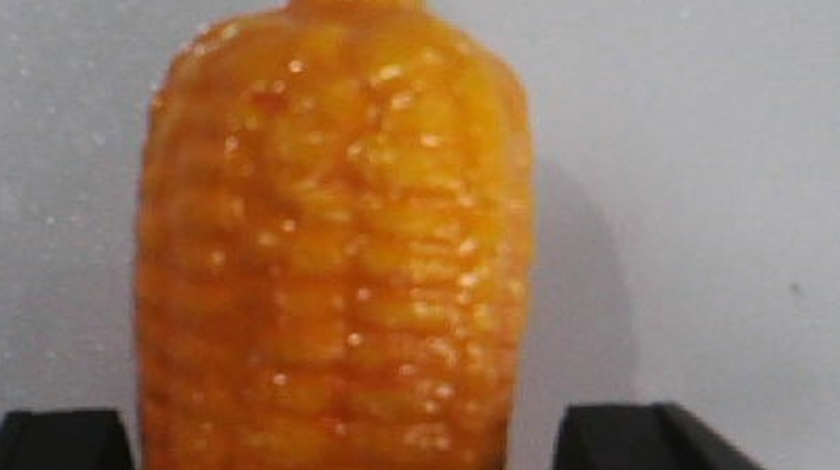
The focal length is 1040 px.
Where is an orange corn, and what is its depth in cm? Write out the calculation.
Pixel: (330, 401)
Edge pixels: (136, 348), (520, 348)
Size in pixels = 520 - 136 = 384 px
Physical size: about 3.8 cm
Distance from the camera = focal length * physical size / size in pixels = 1040 * 3.8 / 384 = 10.3 cm
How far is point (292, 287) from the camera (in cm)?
9.6
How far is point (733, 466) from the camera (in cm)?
9.4
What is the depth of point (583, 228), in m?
0.142
